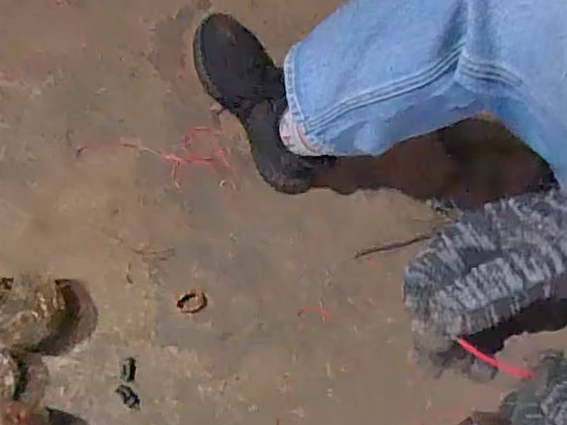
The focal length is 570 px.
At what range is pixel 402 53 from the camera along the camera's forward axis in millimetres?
488

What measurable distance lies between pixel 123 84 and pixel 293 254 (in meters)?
0.376

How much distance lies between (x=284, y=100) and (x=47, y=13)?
1.773ft

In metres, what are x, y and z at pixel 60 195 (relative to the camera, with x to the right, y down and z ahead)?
(-0.324, -0.025, 0.821)

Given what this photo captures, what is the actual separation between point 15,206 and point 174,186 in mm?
231

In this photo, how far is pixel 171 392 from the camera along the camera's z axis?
72.4 cm

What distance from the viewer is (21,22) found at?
3.176 ft

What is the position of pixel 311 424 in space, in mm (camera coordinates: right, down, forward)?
(35, 264, 705)

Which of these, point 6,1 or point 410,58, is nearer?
point 410,58

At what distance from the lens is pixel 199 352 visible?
739 mm

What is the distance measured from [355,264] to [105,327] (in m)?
0.348

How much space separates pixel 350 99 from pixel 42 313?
1.529ft

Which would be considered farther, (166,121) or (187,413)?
(166,121)

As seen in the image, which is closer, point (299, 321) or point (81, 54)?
point (299, 321)

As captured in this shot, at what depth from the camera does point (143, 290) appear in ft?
2.537

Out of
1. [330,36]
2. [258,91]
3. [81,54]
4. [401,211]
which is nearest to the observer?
[330,36]

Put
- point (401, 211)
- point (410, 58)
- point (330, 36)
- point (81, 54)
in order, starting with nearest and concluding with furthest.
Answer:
point (410, 58) → point (330, 36) → point (401, 211) → point (81, 54)

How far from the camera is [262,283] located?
2.537 ft

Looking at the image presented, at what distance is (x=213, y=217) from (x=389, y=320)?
0.283m

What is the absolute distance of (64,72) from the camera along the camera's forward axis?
0.884 metres

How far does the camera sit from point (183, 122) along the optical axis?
0.854 metres

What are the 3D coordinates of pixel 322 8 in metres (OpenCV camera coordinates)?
(0.065, -0.336, 0.932)

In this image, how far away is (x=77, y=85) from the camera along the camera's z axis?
872 mm
